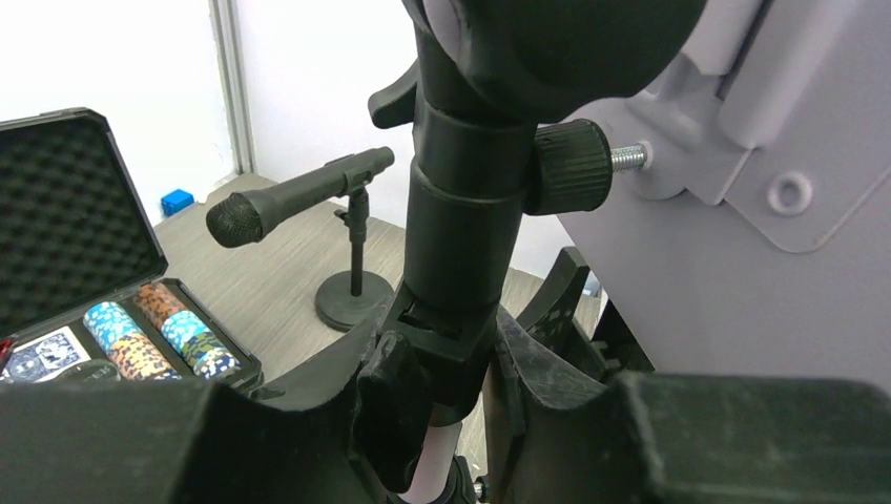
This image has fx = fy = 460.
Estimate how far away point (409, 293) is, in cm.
10.9
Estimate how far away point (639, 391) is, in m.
0.04
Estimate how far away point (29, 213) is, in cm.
47.9
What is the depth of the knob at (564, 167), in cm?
9.0
